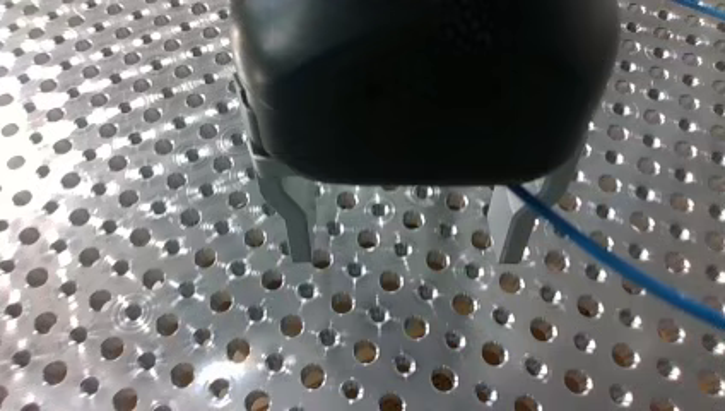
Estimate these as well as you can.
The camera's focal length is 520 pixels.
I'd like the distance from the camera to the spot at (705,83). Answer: 9.4 inches
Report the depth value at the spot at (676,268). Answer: 7.7 inches
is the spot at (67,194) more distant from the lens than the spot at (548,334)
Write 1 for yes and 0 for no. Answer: 1
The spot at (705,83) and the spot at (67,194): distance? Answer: 11.2 inches
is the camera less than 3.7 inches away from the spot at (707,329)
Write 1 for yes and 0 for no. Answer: 0
